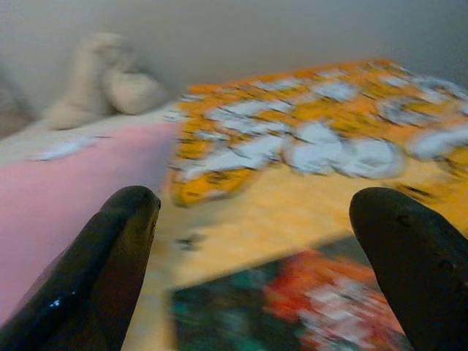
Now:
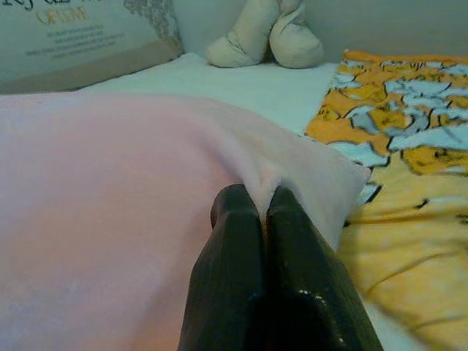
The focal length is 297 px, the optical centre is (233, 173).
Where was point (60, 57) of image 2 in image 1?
out of view
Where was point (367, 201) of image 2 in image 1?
hidden
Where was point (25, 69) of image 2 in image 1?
out of view
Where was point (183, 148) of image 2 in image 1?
out of view
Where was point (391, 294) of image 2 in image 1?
out of view
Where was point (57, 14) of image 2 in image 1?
out of view
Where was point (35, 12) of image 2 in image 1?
out of view
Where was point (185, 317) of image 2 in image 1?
on the gripper
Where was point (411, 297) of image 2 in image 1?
out of view
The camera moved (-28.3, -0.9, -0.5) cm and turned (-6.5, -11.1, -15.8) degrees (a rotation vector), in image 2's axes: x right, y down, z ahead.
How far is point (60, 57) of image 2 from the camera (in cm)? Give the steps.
In image 1: out of view, so can't triangulate
Estimated depth ≈ 93.6 cm
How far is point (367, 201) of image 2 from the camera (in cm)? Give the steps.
In image 1: hidden, so can't triangulate
Estimated depth ≈ 38.8 cm
